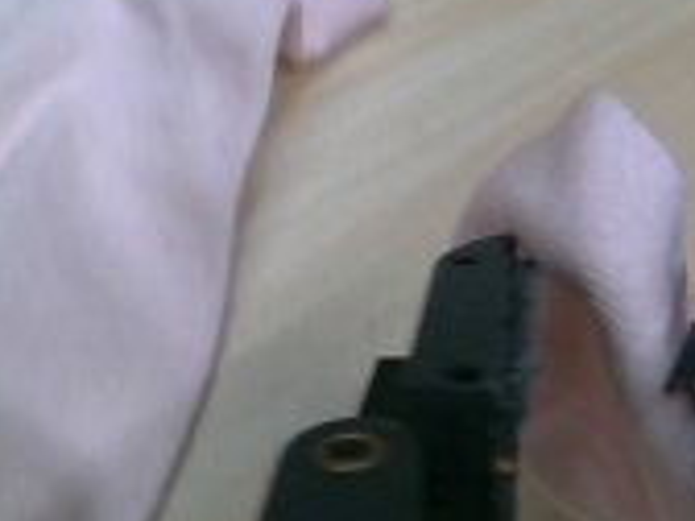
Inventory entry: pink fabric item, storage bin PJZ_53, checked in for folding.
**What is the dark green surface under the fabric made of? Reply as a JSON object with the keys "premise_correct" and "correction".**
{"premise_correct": false, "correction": "The surface is not dark green; it is a light tan with a wood-like grain."}

**Tell me how far it is between the point at 51,485 and the cloth at pixel 601,312. [m] Number only.**
0.080

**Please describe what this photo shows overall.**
A black gripper reaches in from the bottom of the view, next to a raised fold of pale pink fabric on the right. More pale pink fabric lies on the left, on a light surface with a wood-like grain. The picture is close up and rather blurry.

**For the point at 51,485 and the point at 572,386, how much farther from the camera is the first? [m] Number only.**
0.031

**What's the distance from my viewpoint to the cloth at pixel 601,312? [m] Number only.**
0.092

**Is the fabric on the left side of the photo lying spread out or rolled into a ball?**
It is lying spread out, with a few soft creases.

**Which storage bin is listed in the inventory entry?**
Storage bin PJZ_53

